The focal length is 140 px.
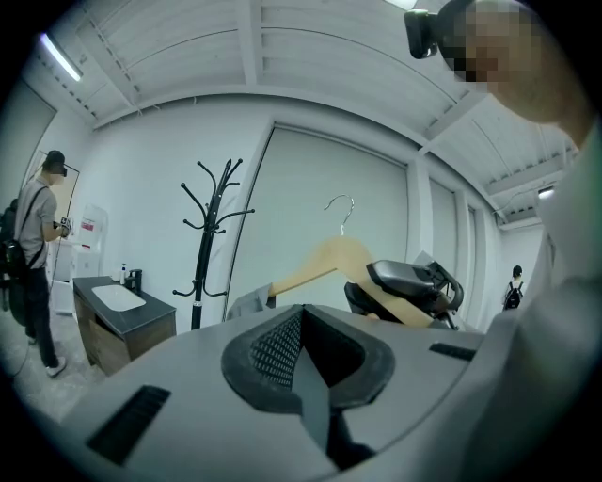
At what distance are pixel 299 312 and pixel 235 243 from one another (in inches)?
43.29

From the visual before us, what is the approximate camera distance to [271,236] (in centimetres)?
110.9

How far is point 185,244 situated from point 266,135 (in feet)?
3.842

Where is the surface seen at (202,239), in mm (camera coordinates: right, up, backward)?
(-486, -2, -612)

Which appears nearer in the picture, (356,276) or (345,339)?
(345,339)

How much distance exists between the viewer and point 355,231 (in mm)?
1198

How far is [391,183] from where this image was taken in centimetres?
131.5

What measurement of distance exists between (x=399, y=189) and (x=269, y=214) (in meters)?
1.372

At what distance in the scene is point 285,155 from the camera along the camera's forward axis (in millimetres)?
1207

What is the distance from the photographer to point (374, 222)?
1.232 m

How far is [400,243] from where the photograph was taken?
48.95 inches

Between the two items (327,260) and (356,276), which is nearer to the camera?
(356,276)

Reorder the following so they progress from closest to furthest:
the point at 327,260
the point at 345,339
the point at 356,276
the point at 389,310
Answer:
1. the point at 345,339
2. the point at 389,310
3. the point at 356,276
4. the point at 327,260

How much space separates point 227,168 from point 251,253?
0.639m

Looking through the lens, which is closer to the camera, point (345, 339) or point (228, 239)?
point (345, 339)

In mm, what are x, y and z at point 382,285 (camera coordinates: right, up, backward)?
(75, -43, -119)

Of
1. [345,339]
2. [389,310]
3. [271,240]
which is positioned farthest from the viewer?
[271,240]

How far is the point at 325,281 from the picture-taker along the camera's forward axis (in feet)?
3.739

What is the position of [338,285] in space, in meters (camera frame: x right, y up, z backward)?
(0.303, -0.392, -1.144)

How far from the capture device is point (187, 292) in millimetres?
823

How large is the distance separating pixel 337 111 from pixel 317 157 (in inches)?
22.36

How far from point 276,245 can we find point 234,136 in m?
1.025

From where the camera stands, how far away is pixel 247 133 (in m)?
1.023
